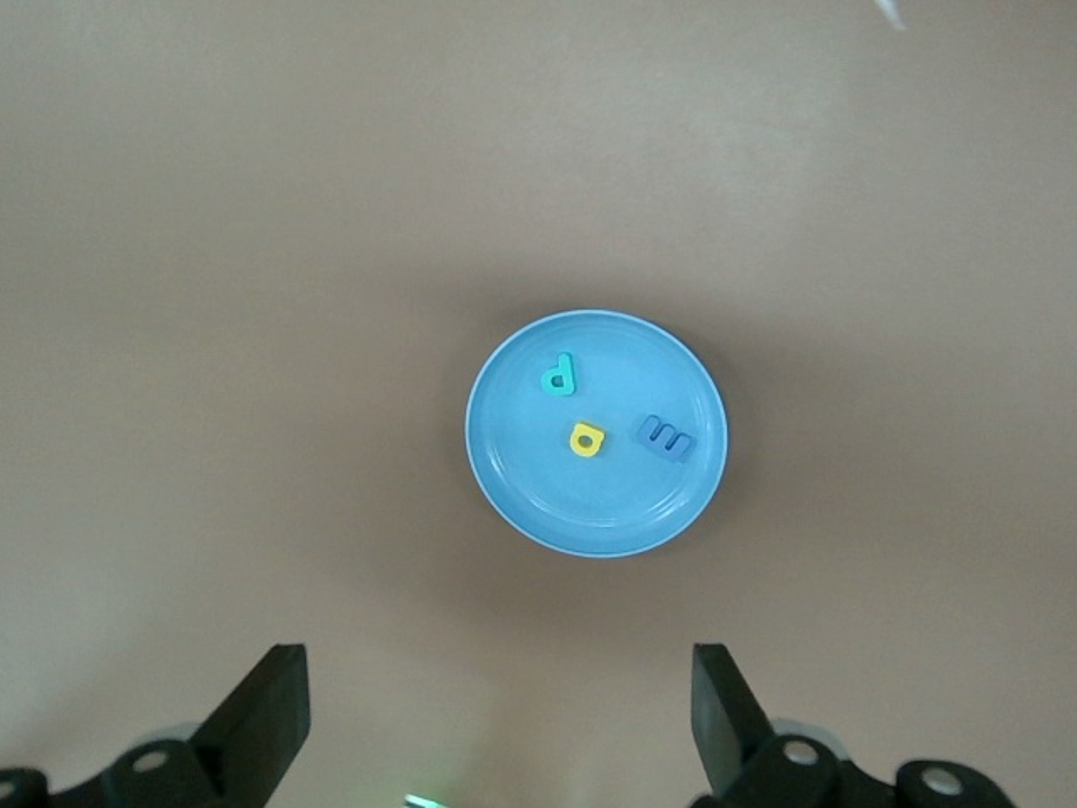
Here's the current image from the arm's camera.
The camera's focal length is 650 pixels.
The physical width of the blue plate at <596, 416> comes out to 19.5 cm.
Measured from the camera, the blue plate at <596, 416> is 50.4 cm away.
